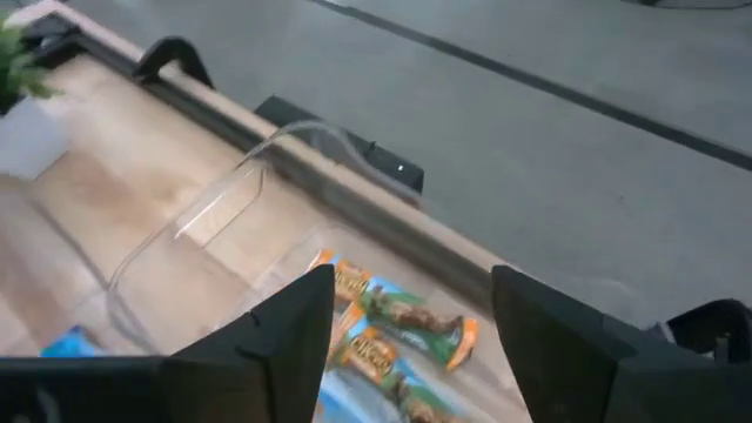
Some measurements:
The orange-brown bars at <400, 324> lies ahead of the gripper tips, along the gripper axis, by 15.2cm.
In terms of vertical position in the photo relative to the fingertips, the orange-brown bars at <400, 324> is further down.
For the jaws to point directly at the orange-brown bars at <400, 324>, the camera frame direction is down.
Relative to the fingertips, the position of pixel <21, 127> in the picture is higher.
